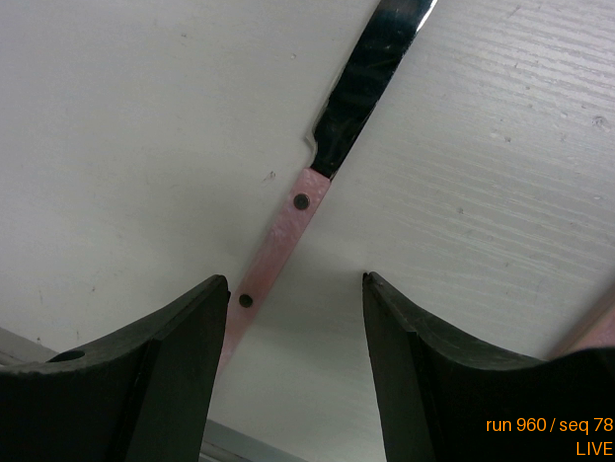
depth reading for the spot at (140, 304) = 7 in
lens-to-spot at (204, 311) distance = 5 in
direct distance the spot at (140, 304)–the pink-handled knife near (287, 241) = 3 in
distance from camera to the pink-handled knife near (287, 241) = 6 in
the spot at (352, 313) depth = 6 in
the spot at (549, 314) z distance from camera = 6 in
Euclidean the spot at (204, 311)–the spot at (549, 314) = 5 in
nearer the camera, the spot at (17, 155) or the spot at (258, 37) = the spot at (258, 37)
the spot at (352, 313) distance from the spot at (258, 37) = 4 in
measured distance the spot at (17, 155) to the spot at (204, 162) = 4 in
